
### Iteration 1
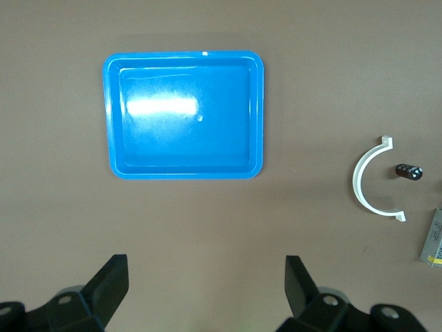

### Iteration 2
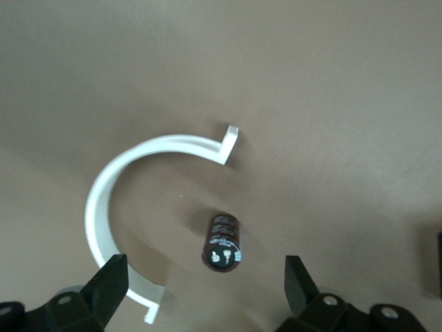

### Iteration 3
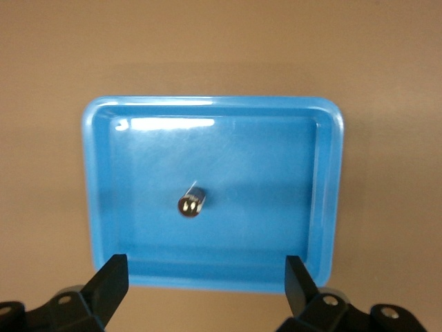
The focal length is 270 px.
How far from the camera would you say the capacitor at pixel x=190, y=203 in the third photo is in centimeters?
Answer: ~33.3 centimetres
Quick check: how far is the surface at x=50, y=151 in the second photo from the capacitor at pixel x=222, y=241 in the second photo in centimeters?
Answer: ~17.1 centimetres
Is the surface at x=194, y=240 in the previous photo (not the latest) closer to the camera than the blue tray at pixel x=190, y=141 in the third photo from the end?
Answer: Yes
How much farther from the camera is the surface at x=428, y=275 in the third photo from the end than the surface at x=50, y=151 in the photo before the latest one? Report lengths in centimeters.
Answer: 41.4 centimetres
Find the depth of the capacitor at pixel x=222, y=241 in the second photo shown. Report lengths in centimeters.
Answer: ~19.4 centimetres
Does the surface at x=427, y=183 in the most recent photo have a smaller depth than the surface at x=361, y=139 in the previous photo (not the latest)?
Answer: No
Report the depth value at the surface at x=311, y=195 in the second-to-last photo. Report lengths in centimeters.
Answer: ~22.9 centimetres
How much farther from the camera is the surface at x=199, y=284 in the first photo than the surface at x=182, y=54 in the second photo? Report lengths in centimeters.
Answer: 45.2 centimetres
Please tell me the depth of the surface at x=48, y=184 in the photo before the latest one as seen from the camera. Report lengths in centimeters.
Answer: ~24.1 centimetres
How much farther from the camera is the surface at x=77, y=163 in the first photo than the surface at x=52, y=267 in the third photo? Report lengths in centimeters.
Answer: 19.6 centimetres
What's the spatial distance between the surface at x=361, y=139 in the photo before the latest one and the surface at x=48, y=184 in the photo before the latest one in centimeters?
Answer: ~27.3 centimetres
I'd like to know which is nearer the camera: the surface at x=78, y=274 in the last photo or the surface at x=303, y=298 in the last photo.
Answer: The surface at x=303, y=298 in the last photo
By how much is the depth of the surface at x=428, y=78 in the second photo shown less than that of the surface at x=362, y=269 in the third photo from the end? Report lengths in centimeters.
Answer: 44.6 centimetres
